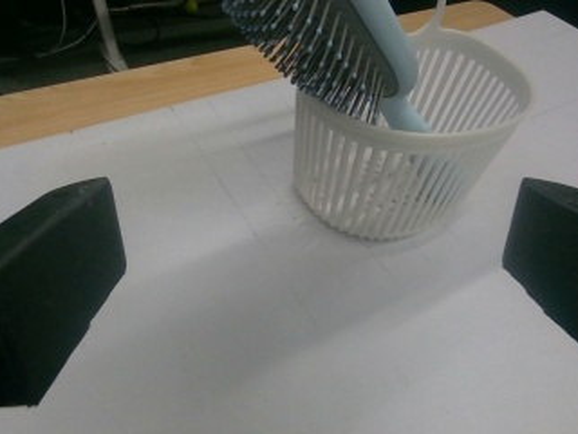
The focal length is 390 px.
Please tell me the depth of the spot at (483, 234) as seen from the camera.
Looks like 27.4 cm.

What's the depth of the spot at (320, 337) in this frame?
Approximately 21.4 cm.

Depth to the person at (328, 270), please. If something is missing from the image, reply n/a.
n/a

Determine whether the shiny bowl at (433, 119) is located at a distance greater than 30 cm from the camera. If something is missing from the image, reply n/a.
n/a

How distant is the spot at (60, 109) from the white slotted plastic basket at (412, 158)? If something is missing from the image, reply n/a.
30.9 cm or so.

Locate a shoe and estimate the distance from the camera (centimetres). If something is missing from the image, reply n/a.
n/a

